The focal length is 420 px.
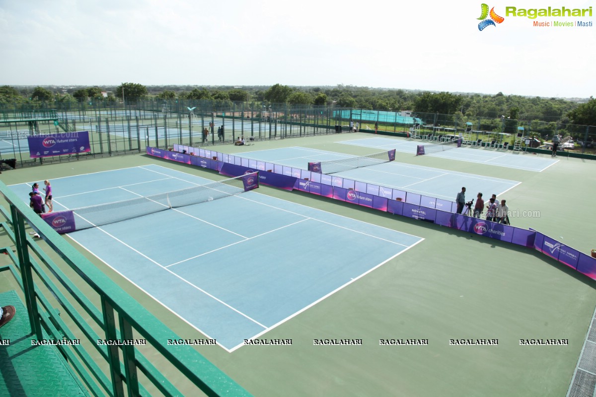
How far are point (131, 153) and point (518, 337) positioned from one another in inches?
1442

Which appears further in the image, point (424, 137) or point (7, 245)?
point (424, 137)

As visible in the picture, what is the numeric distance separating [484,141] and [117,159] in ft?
143

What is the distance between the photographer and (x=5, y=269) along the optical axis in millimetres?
3988

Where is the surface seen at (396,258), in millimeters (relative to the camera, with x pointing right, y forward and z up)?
(4189, 17719, -2564)

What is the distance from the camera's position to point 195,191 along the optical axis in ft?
85.5

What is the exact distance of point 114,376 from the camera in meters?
2.17

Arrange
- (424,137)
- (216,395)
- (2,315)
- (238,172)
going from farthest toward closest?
(424,137) → (238,172) → (2,315) → (216,395)

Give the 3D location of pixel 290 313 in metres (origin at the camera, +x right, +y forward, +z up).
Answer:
(-0.25, 13.31, -3.69)

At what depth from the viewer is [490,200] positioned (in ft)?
69.3

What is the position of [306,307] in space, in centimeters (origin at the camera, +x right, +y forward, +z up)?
(27, 1372, -359)

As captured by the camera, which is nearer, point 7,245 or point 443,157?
point 7,245

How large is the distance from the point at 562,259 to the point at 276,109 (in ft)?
138

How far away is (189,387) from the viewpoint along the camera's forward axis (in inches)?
395

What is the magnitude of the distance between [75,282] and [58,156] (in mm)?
26092

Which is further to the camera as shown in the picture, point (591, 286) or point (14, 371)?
point (591, 286)

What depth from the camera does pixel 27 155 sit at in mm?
38438

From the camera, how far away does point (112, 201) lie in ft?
80.5

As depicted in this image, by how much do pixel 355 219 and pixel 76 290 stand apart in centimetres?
2083

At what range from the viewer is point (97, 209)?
21734mm

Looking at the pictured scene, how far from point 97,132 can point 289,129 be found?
24.8 meters

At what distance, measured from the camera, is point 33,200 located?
18.6 metres

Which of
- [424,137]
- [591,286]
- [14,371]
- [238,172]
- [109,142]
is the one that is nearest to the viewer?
[14,371]
